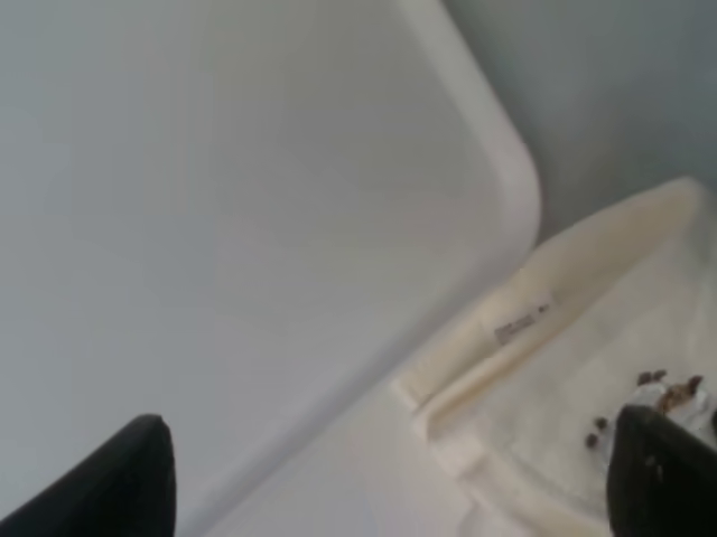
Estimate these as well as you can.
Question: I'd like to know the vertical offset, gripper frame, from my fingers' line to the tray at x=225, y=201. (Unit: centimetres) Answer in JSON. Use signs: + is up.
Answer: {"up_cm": 1.0}

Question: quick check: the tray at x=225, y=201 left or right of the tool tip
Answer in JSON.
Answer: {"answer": "left"}

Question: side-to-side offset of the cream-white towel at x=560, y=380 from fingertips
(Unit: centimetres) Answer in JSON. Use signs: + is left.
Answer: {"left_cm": -7.5}

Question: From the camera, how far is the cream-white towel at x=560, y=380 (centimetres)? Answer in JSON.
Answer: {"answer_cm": 27.2}

